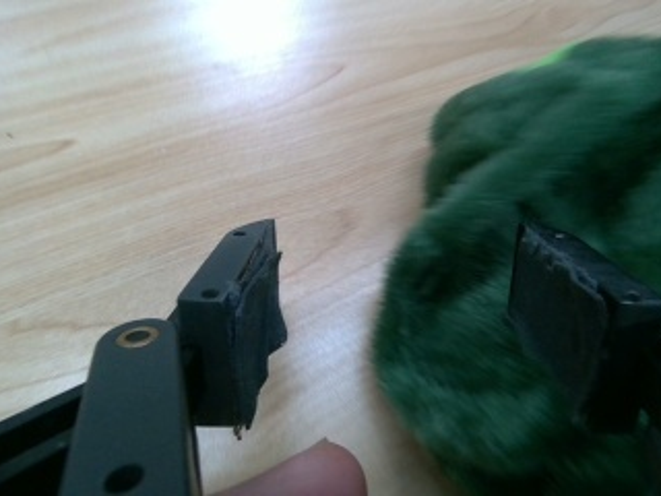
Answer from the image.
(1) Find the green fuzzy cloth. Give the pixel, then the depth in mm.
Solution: column 595, row 207, 101 millimeters
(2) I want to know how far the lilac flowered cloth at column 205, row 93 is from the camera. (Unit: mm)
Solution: not found
